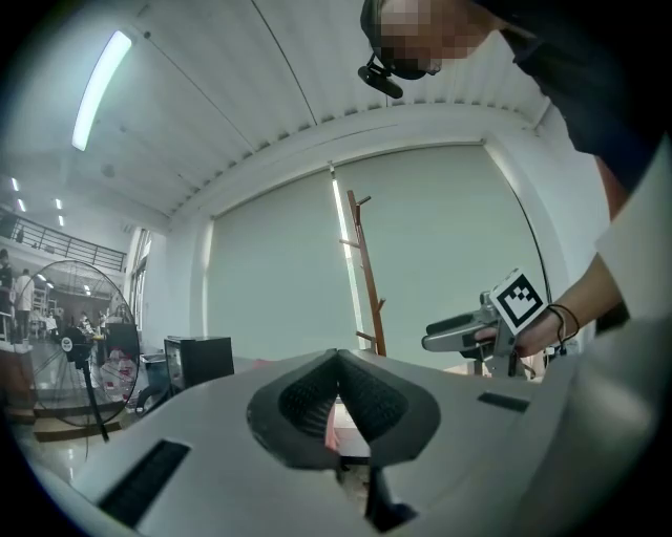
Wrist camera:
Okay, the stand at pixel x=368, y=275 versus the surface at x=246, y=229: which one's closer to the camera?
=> The stand at pixel x=368, y=275 is nearer.
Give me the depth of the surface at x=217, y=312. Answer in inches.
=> Around 63.0 in.
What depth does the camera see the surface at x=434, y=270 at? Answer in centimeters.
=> About 108.9 cm.
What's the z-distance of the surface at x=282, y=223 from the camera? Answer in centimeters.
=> 153.5 cm, roughly.
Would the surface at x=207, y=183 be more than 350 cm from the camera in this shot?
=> no
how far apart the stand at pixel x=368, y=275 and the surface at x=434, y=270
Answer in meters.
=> It comes to 0.752 m.
